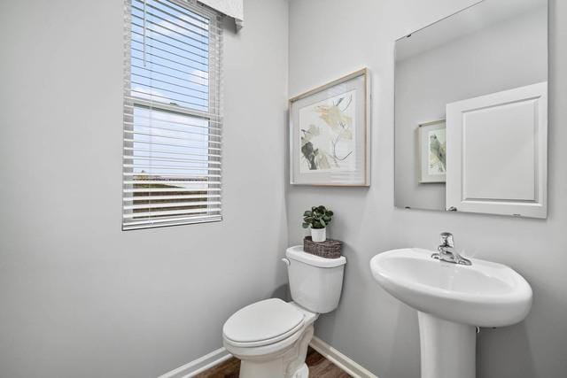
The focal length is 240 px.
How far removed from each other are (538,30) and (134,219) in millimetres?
1932

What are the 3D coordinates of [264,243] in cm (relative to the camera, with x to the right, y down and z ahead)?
(-14, 41, 182)

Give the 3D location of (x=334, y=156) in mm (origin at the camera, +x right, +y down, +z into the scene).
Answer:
(328, -211, 1562)

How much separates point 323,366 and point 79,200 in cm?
167

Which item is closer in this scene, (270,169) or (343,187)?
(343,187)

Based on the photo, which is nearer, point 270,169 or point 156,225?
point 156,225

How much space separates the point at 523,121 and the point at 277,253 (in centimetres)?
156

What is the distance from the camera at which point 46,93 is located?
1062 millimetres

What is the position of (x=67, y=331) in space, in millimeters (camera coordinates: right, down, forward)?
(-997, 659, 1123)

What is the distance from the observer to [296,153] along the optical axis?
6.01ft

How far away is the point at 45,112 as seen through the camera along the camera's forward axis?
106cm

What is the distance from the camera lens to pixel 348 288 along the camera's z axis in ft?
4.99

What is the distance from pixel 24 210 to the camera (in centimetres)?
103

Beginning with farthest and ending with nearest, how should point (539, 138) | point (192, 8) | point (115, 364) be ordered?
1. point (192, 8)
2. point (115, 364)
3. point (539, 138)

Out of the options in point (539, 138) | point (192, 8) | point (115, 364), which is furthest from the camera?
point (192, 8)

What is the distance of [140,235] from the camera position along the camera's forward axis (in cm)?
130

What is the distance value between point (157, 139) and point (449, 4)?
1.59 meters

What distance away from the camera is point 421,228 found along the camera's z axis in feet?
3.94

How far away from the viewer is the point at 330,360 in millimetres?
1595

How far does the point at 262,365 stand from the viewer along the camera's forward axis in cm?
125

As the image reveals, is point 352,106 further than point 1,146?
Yes

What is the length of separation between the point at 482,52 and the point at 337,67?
0.77 metres

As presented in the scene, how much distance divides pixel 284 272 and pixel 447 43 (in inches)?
68.3
